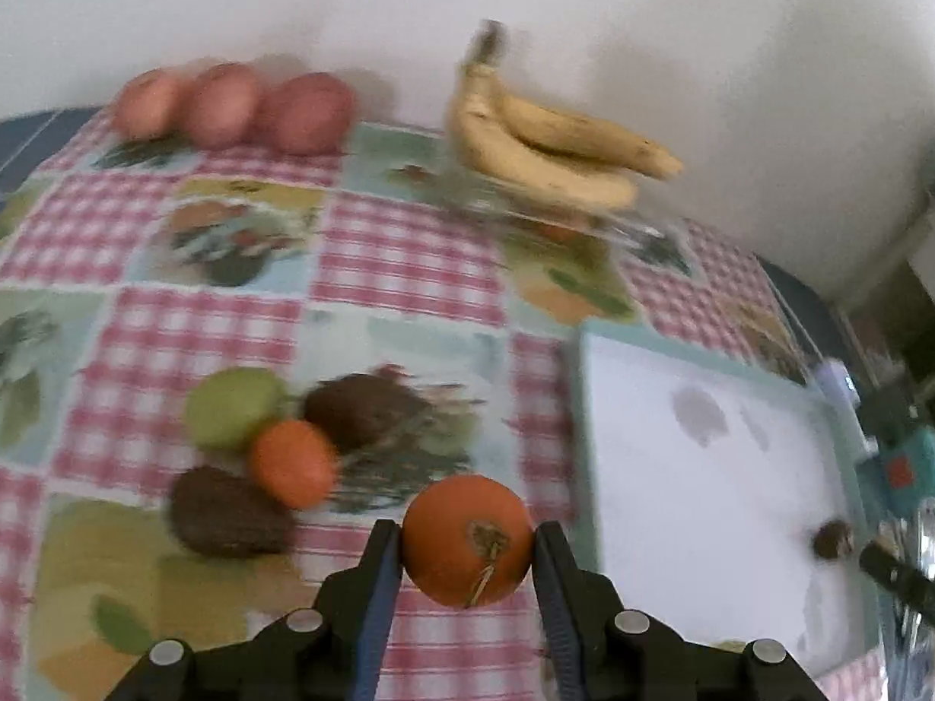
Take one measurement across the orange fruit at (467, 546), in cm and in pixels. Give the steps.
Real size ≈ 3.3 cm
Endpoints: (467, 474), (467, 607)
Apparent size = 607 - 474 = 133 px
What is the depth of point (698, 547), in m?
0.25
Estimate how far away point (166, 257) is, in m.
0.24
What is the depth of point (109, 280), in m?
0.22
